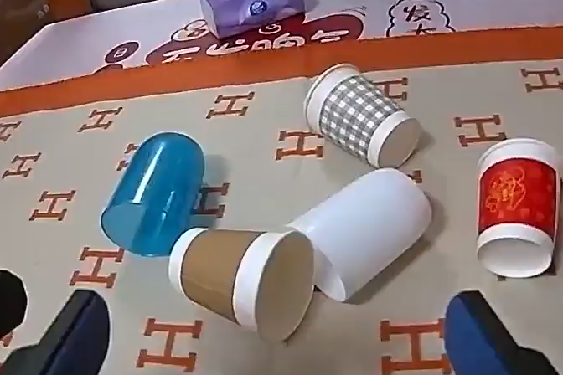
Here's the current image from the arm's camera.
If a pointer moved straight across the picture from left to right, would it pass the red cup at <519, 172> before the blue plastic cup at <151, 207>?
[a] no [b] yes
a
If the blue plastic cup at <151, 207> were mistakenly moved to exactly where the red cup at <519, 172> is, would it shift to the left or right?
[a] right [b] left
a
